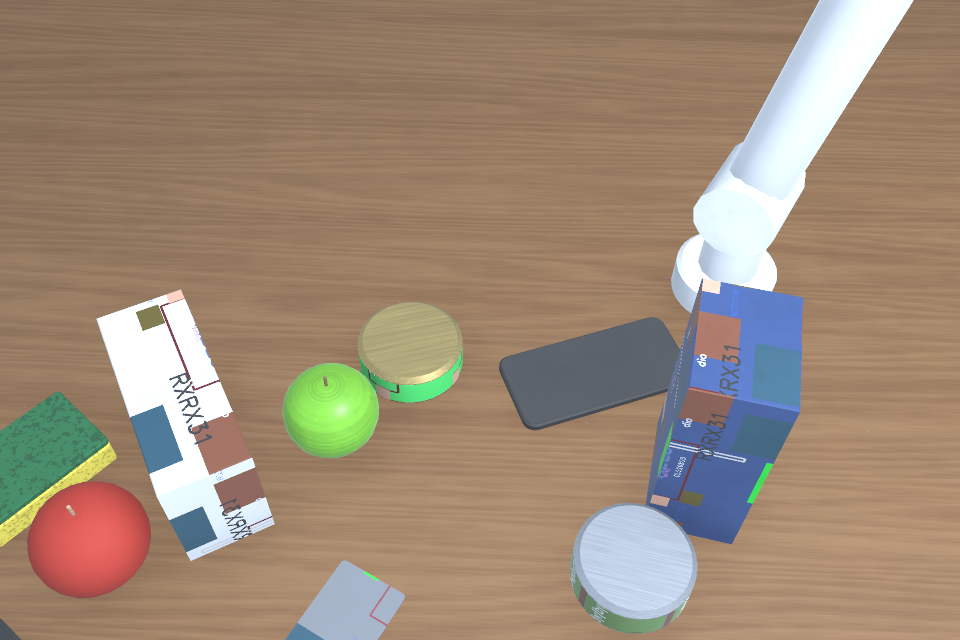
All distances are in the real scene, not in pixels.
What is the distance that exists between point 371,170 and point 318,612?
45.4 cm

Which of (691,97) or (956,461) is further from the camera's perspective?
(691,97)

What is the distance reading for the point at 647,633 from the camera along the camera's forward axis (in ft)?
2.077

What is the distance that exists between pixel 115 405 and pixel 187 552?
15.9cm

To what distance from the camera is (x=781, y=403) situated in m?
0.542

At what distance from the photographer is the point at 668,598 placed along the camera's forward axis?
61.3 centimetres

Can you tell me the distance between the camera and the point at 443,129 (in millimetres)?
967

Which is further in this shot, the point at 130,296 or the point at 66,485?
the point at 130,296

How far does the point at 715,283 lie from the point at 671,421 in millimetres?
96

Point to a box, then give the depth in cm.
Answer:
(727, 407), 55.2 cm

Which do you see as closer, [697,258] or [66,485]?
[66,485]

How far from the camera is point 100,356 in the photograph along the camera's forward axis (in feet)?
2.538

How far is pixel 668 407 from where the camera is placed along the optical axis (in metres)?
0.664

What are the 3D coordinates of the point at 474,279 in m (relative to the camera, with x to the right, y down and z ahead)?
(-0.005, -0.037, 0.835)

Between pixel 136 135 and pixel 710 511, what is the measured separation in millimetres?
682

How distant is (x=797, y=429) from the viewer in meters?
0.739

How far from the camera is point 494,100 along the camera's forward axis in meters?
0.999

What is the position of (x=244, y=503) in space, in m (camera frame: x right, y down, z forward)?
(-0.163, 0.127, 0.640)
